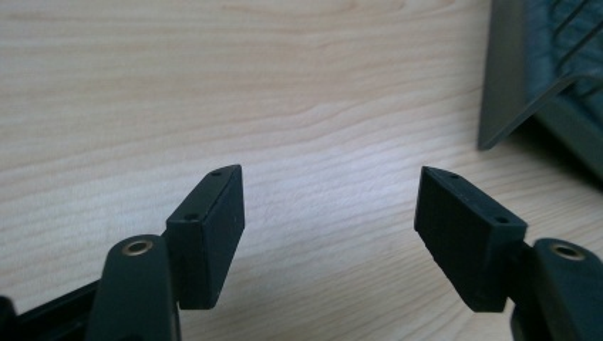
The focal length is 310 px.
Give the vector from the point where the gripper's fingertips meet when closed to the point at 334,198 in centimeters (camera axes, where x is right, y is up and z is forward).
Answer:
(0.6, -0.6, 3.5)

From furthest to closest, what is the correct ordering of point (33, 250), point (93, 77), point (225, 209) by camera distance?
point (93, 77) > point (33, 250) > point (225, 209)

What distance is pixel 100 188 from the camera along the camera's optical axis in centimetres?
13.3

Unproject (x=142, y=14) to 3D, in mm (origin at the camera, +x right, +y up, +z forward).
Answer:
(-99, 97, 191)

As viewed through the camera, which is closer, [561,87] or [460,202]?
[460,202]

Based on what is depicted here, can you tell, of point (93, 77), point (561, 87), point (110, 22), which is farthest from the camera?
point (110, 22)

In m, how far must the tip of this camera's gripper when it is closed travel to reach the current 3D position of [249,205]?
0.043

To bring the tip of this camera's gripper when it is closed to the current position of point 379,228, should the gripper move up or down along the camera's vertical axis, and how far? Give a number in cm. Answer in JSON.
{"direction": "down", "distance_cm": 1.9}

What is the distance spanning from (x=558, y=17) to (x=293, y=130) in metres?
0.169

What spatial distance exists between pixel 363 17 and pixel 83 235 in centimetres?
21.8

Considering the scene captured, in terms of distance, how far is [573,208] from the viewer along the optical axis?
6.58 inches

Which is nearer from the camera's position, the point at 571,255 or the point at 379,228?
the point at 571,255

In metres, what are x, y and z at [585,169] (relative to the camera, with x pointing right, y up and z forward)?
(0.169, 0.001, 0.183)

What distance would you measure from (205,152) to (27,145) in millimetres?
77

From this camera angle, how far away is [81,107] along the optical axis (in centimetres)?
15.1

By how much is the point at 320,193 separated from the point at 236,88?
76mm

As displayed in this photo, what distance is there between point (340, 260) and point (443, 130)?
0.336 feet

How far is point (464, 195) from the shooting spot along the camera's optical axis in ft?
0.268

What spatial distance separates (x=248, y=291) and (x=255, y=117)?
8.8cm

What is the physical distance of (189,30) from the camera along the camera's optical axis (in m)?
0.190

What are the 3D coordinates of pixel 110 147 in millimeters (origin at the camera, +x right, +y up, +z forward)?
(-89, 11, 143)

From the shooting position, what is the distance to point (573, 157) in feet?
0.612

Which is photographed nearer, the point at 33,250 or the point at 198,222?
the point at 198,222

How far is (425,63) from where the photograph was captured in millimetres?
210

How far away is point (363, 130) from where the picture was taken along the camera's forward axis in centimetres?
17.1

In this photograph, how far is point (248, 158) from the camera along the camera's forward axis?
152mm

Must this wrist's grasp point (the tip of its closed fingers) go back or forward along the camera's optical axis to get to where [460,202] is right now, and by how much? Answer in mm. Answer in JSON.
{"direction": "back", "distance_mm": 34}
